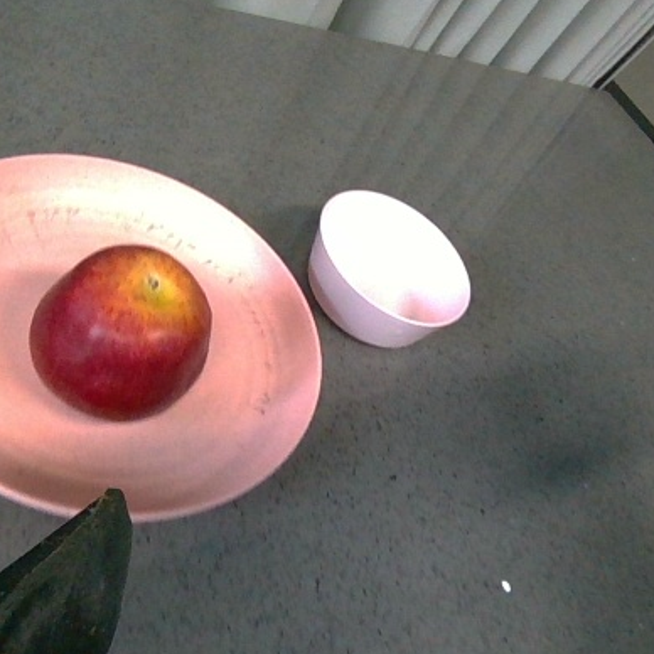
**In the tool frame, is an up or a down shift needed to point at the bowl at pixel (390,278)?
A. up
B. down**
B

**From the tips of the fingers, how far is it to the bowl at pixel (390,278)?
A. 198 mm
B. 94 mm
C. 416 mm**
C

